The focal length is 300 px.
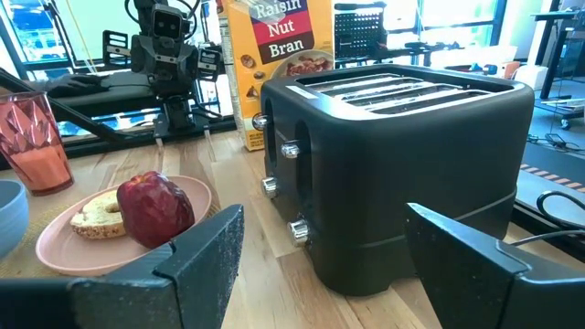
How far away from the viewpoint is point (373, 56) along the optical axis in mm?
2699

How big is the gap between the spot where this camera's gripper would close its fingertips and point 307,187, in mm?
175

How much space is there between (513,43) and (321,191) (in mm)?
5256

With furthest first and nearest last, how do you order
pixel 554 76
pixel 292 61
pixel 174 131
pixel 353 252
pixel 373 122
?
pixel 554 76
pixel 174 131
pixel 292 61
pixel 353 252
pixel 373 122

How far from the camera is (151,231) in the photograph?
31.1 centimetres

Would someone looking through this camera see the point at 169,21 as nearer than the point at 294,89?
No

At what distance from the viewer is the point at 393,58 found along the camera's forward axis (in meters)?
2.85

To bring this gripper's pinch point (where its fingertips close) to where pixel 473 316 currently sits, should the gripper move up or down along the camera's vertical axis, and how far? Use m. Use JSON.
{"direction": "down", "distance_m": 0.018}

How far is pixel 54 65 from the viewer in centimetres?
278.1

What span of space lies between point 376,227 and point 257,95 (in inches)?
16.32

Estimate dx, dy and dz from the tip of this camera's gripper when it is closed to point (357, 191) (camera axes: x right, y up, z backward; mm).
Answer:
(34, -1, -116)

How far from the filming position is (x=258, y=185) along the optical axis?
0.48 meters

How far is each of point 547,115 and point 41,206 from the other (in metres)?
4.08

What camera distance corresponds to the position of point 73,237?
35.6cm

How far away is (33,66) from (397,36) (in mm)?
3672

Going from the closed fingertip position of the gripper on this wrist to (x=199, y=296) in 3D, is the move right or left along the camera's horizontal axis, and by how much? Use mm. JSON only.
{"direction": "left", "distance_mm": 33}

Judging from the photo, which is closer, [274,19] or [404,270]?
[404,270]

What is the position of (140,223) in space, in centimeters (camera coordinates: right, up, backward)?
(-16.5, -6.1, -30.8)

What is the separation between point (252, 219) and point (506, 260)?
35.1 cm

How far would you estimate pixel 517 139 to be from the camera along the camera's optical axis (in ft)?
0.87

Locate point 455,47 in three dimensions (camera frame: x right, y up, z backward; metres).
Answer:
(1.670, 1.246, -3.135)

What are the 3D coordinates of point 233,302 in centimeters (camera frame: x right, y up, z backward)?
(-6.1, -12.9, -27.9)

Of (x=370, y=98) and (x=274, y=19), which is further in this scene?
(x=274, y=19)

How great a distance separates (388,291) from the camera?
27.8cm

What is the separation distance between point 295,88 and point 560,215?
34.2cm

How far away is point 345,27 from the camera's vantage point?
2.52m

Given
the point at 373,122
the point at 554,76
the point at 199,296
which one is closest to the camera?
the point at 199,296
